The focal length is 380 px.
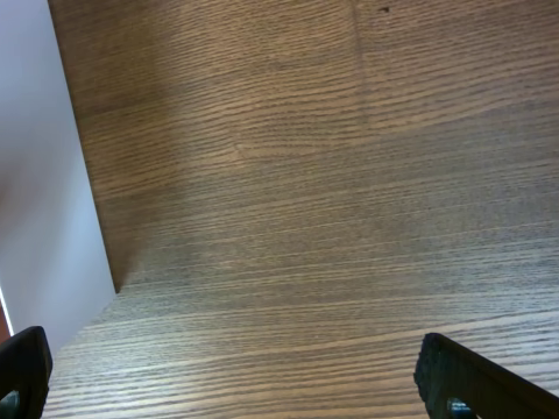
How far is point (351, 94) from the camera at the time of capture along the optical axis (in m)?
0.214

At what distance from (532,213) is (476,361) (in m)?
0.178

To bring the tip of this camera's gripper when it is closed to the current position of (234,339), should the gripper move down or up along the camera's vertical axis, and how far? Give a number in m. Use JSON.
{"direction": "down", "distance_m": 0.050}

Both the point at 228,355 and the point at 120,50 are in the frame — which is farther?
the point at 228,355

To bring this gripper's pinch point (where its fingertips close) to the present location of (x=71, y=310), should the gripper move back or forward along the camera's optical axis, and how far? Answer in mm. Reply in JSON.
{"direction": "forward", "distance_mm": 93}

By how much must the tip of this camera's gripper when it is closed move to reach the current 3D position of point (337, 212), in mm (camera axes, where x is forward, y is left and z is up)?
(132, -43, 33)

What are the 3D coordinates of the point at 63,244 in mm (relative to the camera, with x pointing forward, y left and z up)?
(188, 114, -19)

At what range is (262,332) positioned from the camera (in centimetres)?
24.2

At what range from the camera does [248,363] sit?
24.7 cm

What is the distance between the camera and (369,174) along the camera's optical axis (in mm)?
222

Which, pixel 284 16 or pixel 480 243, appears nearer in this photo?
pixel 284 16

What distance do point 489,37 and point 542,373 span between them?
0.197 m

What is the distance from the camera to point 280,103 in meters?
0.215

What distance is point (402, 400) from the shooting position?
24.9 centimetres

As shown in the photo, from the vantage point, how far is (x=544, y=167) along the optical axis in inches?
8.66

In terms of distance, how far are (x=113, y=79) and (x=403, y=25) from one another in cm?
16.5

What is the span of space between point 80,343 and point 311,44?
0.243 meters

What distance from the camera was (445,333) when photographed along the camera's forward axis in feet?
0.787

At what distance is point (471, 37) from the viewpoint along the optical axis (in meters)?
0.208

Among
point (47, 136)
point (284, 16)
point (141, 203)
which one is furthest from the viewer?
point (141, 203)

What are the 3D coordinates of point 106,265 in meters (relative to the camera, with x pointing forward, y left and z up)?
(0.232, 0.111, -0.036)

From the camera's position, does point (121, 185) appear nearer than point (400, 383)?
Yes

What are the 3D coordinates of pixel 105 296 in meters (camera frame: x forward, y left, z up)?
(0.226, 0.109, -0.054)

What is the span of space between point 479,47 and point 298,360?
208mm

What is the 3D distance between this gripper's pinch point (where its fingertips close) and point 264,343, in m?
0.158

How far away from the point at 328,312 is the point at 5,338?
7.40 inches

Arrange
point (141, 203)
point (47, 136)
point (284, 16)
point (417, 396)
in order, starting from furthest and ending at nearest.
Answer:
point (417, 396) > point (141, 203) > point (284, 16) > point (47, 136)
